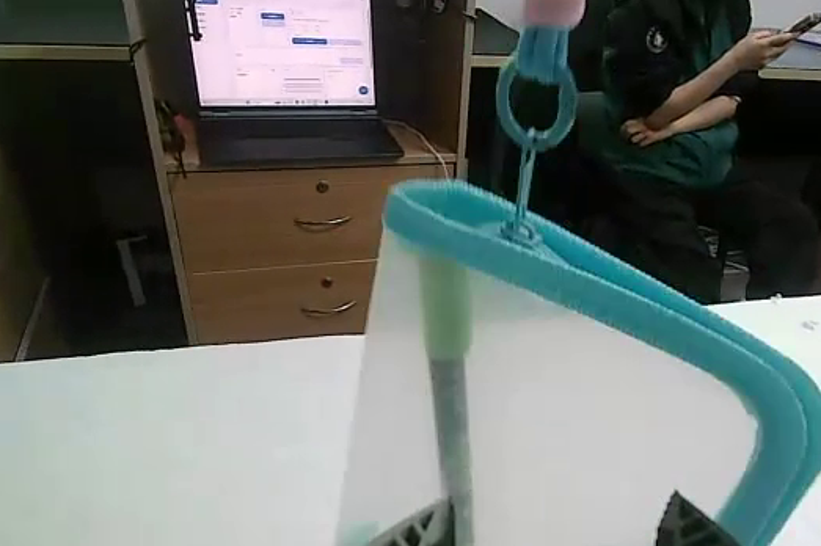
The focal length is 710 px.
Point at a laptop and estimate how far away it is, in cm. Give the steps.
Position in the image: (283, 60)
Edges: (197, 83), (372, 71)
Size in pixels = sqrt((372 - 197)^2 + (83 - 71)^2) = 175 px
True size ≈ 32.0 cm
Distance from the camera = focal length * true size / size in pixels = 710 * 32.0 / 175 = 129.8 cm
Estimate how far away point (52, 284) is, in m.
1.470
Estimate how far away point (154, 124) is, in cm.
112.9
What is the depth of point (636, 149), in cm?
176.3
